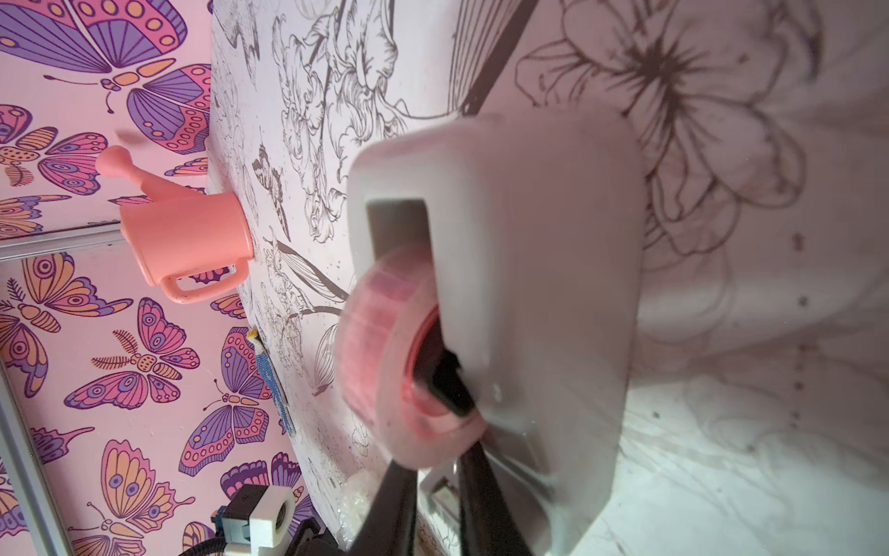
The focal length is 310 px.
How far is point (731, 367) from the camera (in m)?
0.07
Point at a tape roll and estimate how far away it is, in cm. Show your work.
Position in the image: (390, 332)
Opposite edges: (369, 269), (431, 466)
Apparent size = √((431 − 369)² + (466 − 269)²) = 207 px
Physical size ≈ 4.3 cm
Depth = focal length × physical size ÷ apparent size = 310 × 4.3 ÷ 207 = 6.4 cm
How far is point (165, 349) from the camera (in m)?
0.69
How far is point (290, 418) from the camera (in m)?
0.63
